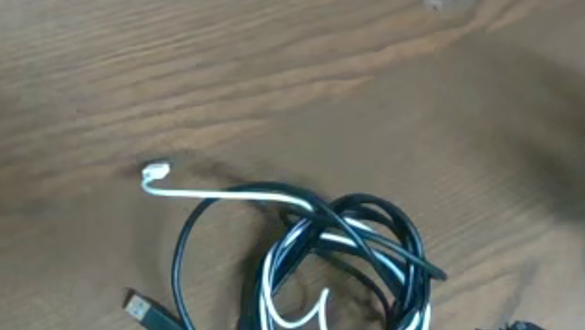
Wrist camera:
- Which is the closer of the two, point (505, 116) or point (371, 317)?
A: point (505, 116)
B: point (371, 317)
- B
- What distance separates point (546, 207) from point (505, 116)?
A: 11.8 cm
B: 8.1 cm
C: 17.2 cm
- B
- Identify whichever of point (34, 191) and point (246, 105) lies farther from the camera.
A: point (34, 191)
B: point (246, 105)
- B
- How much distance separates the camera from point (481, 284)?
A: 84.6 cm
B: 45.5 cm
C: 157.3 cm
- B
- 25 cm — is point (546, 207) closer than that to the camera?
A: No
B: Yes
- A
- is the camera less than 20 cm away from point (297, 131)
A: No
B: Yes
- A
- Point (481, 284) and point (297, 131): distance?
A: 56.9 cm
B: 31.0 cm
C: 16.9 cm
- C
